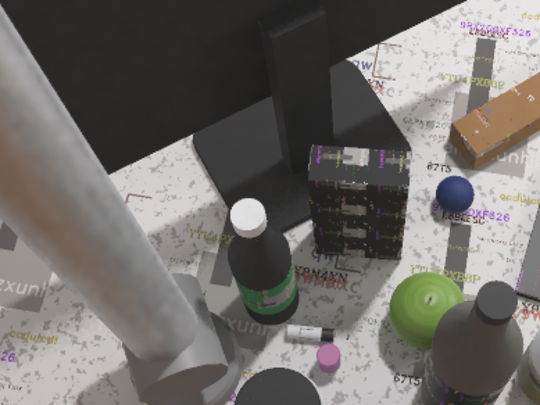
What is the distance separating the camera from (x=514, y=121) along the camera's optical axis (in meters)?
1.01

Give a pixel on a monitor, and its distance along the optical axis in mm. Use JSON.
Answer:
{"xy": [246, 15], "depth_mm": 795}

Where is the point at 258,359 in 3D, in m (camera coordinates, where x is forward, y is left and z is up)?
(0.963, 0.012, -0.167)

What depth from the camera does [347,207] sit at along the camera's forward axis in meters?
0.88

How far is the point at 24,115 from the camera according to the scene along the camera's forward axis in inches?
17.49

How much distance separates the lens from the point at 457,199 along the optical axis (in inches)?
38.46

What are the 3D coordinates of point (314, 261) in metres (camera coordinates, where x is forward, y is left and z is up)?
(1.003, -0.049, -0.065)

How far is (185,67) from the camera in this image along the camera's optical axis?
2.676ft

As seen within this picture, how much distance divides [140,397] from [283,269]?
0.17 meters

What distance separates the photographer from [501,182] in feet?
3.35

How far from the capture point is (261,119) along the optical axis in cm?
107.3

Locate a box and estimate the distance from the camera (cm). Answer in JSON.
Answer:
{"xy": [358, 200], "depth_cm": 86.1}

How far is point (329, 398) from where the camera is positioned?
0.94 m
